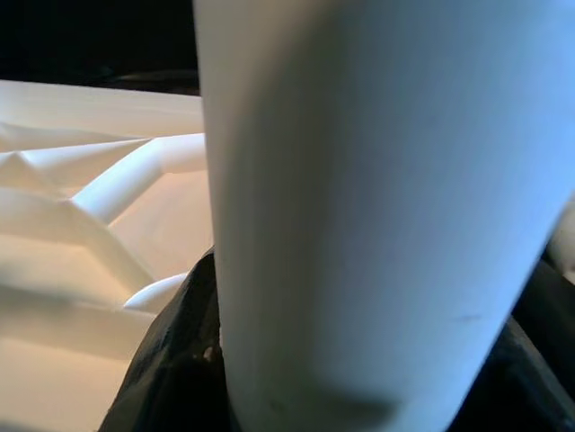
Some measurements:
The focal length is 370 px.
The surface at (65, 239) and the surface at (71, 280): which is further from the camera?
the surface at (65, 239)

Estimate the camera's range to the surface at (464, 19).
approx. 3.8 cm

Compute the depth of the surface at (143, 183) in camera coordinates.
approx. 28.2 cm

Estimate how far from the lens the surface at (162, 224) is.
approx. 23.7 cm

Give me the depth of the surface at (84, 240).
approx. 22.2 cm

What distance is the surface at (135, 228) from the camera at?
approx. 23.2 cm

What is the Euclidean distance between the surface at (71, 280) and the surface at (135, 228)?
approx. 5.0 cm

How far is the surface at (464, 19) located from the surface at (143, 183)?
approx. 27.7 cm

